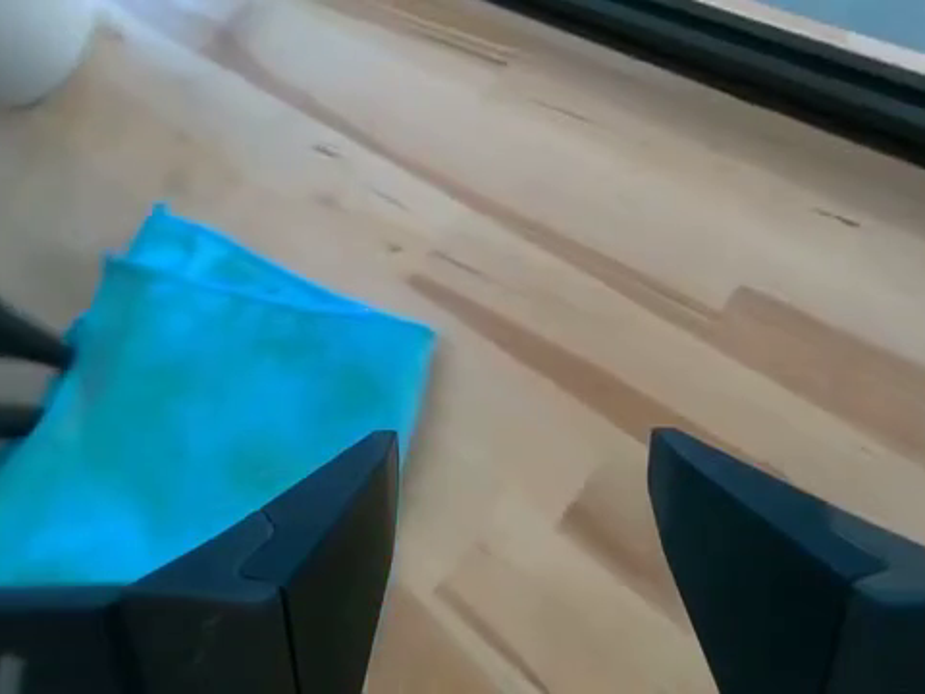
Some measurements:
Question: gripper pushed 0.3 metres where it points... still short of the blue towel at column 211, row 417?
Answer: no

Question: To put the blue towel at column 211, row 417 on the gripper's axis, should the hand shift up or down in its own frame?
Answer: down

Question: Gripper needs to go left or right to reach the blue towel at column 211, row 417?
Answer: left

